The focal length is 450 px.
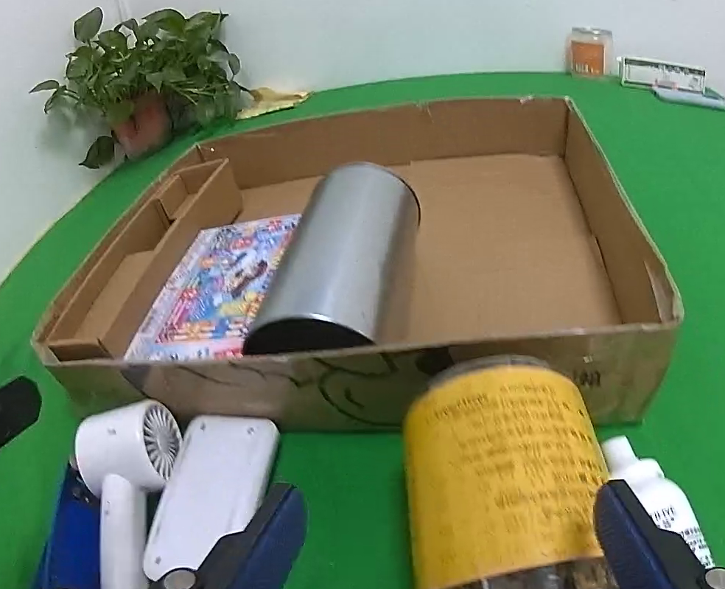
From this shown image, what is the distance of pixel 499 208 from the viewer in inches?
15.96

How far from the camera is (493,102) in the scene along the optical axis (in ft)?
1.468

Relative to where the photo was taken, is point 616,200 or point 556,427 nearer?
point 556,427

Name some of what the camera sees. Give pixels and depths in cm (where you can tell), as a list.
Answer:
- yellow jar [505, 509]: 13.2 cm
- cardboard box [623, 222]: 26.4 cm
- silver can [344, 266]: 25.8 cm
- white hair dryer [123, 465]: 23.9 cm
- white bottle [667, 517]
- colourful flat package [211, 288]: 35.3 cm

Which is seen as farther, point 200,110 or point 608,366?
point 200,110

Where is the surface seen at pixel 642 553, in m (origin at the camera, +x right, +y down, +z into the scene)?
(0.053, 0.049, 0.064)

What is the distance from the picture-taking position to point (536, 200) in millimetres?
406

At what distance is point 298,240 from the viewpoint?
287mm

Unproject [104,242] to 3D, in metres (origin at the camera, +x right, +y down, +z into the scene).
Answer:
(-0.260, -0.060, 0.399)

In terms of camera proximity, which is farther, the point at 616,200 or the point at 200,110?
the point at 200,110

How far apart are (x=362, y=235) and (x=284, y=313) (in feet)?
0.254

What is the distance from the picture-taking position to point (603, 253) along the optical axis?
0.321 metres

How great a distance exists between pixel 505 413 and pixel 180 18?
103.4cm

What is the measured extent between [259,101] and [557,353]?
3.286 feet

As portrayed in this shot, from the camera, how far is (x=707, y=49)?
677mm

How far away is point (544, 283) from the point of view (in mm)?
317

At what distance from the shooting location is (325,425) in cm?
26.8

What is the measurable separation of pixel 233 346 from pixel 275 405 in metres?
0.057
